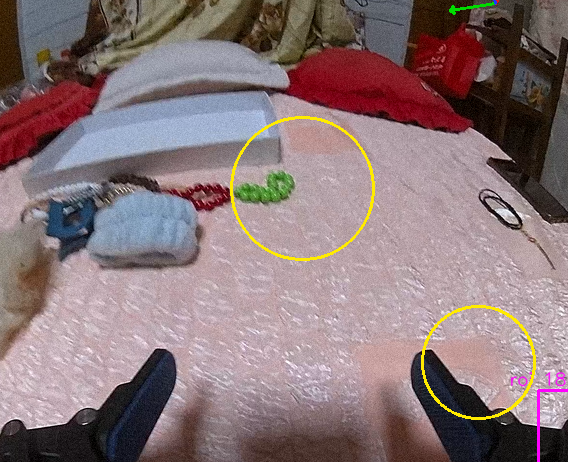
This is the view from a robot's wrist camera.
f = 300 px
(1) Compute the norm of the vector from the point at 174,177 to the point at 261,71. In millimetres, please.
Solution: 318
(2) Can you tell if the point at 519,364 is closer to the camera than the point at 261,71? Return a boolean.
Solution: true
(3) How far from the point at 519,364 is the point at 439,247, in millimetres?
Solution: 122
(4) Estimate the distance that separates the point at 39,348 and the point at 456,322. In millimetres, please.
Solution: 294
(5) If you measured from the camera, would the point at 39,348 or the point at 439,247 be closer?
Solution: point at 39,348
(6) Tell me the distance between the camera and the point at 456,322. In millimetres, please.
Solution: 177
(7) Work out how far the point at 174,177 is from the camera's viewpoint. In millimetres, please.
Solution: 307
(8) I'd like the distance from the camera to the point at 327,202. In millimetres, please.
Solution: 276
